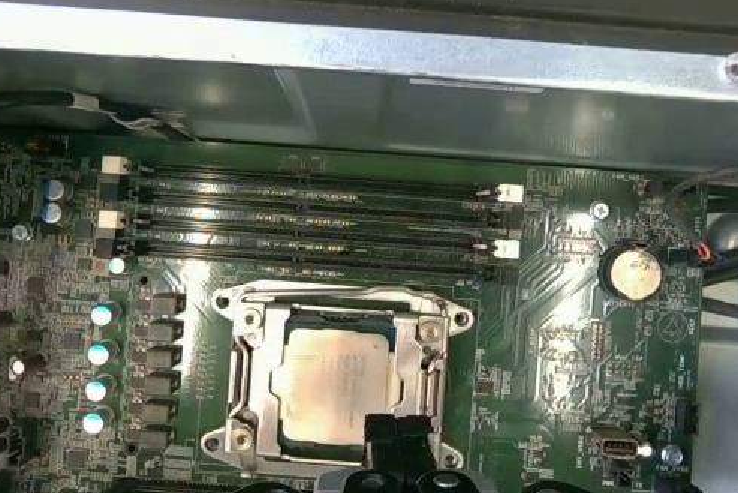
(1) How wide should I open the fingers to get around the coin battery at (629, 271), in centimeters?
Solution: 2.4cm
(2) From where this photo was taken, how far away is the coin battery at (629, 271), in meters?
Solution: 0.230m
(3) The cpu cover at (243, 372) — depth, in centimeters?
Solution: 22.9cm
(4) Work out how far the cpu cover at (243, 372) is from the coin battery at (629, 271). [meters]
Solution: 0.155m
